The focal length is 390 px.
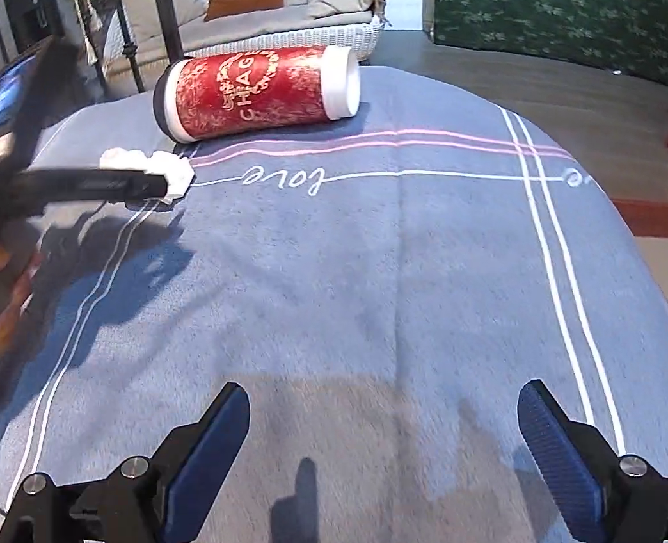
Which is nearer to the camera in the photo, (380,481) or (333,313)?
(380,481)

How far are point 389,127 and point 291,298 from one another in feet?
0.61

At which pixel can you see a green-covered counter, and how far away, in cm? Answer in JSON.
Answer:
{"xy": [570, 11], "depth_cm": 155.1}

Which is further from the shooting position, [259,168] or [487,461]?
[259,168]

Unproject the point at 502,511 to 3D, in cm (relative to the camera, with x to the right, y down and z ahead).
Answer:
(6.4, 9.6, 12.4)

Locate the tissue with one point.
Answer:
[160, 168]

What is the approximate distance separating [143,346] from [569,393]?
0.746 feet

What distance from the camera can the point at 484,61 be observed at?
173.6 cm

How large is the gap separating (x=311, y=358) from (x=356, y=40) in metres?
1.29

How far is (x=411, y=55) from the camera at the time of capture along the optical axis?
6.012 ft

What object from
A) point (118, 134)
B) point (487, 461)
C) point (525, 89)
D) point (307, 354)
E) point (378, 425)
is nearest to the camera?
point (487, 461)

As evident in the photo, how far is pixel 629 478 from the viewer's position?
55mm

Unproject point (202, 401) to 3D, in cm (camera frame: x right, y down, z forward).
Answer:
(-6.6, 6.2, 17.9)

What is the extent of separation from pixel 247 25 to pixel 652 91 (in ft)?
7.26

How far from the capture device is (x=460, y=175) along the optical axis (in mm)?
275

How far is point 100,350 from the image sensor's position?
208mm

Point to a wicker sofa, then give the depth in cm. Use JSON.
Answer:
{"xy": [361, 39], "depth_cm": 118.0}

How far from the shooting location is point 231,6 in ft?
4.78

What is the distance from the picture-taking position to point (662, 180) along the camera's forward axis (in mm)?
1028

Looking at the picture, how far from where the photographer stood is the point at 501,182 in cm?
26.5
